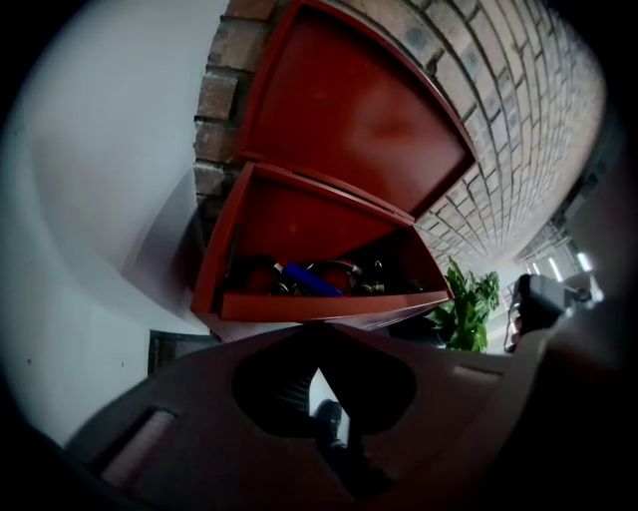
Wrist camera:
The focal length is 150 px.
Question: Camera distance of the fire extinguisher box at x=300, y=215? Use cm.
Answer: roughly 24.6 cm

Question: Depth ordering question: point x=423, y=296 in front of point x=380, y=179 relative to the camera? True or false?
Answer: true

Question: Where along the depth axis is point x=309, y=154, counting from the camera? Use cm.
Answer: roughly 17.8 cm

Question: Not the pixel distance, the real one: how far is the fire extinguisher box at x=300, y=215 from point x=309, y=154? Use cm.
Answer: roughly 9.8 cm

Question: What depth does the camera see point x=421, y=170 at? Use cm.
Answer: roughly 21.2 cm

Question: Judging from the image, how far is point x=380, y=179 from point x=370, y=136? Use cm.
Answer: roughly 7.4 cm

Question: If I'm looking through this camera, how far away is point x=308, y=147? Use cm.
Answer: roughly 17.0 cm

